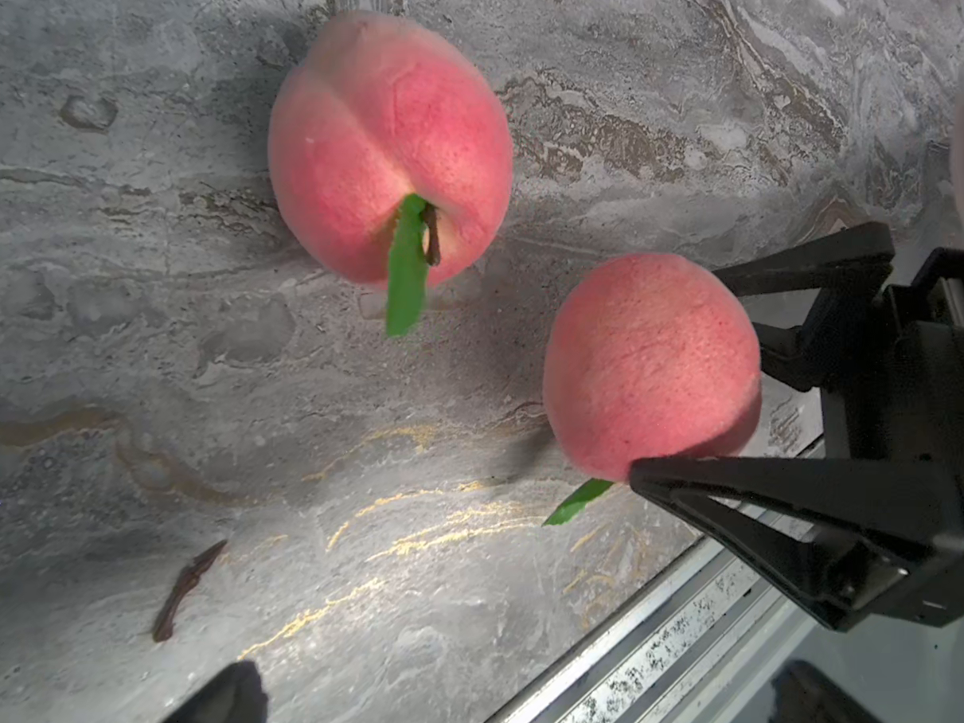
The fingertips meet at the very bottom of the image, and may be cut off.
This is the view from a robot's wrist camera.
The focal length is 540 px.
(1) How far must the arm move sideways so the gripper is aligned with the big pink peach @ (388, 120)?
A: left by 0.036 m B: right by 0.036 m
Solution: A
(2) how far do I still have to push forward to be even with the big pink peach @ (388, 120)
A: 0.096 m B: 0.201 m
Solution: A
